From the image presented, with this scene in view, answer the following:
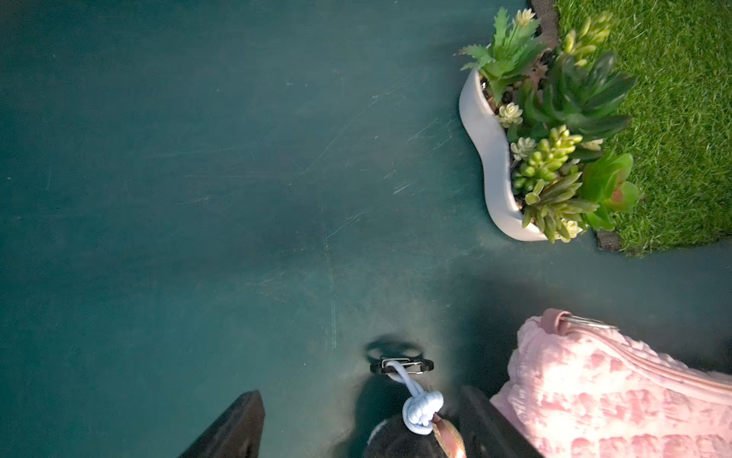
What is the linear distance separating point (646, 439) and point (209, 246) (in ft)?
1.03

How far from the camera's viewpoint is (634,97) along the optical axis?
0.783ft

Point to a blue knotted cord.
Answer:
(422, 408)

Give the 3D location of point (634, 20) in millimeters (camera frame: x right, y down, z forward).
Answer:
(262, -204, 246)

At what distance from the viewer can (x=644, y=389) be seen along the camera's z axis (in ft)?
0.49

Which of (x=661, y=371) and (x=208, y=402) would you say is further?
(x=208, y=402)

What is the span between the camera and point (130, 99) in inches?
8.22

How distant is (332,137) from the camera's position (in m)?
0.22

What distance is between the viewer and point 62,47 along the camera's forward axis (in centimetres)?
20.8

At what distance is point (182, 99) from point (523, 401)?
32.4 cm

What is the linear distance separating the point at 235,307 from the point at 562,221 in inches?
9.88

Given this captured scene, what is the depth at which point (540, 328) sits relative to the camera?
0.16m

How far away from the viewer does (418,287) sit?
21.7cm

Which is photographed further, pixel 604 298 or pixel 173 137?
pixel 604 298

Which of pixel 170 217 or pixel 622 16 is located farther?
pixel 622 16

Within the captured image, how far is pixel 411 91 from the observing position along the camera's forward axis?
0.756ft

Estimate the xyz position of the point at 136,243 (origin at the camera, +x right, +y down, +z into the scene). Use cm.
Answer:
(-17.7, -0.2, 20.0)

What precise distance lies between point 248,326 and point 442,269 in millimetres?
166
